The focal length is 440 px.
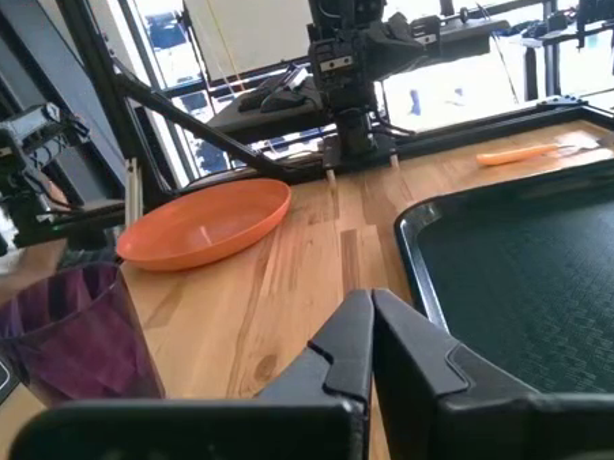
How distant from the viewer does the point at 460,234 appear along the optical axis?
457 millimetres

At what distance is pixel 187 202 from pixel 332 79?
0.306 m

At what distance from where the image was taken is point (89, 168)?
2.691m

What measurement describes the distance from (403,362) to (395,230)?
1.294 feet

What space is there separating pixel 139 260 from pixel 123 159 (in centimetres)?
26.7

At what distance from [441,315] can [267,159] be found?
1.593ft

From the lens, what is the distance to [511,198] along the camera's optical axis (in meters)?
0.477

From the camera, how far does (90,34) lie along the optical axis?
0.663 m

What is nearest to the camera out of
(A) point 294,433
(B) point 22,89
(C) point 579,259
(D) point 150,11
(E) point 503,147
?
(A) point 294,433

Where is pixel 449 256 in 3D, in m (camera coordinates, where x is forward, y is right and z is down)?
(0.427, 0.141, 0.026)

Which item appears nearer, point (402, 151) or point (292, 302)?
point (292, 302)

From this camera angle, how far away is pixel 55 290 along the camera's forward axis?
1.100 feet

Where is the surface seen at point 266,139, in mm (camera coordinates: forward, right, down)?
(1097, -99, -223)

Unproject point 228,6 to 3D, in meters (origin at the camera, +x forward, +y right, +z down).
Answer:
(2.863, -0.505, -1.442)

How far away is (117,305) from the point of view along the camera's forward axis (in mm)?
311

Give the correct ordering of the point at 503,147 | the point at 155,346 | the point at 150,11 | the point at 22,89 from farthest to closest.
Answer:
the point at 150,11, the point at 22,89, the point at 503,147, the point at 155,346

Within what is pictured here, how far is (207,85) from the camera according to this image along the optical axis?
3.151m

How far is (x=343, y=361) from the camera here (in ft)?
0.222

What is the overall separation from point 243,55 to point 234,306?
285.6 centimetres

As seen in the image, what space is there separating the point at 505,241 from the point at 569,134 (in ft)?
1.125

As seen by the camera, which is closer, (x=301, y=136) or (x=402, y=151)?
(x=402, y=151)

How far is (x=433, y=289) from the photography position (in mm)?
391

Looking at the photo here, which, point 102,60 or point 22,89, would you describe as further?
point 22,89
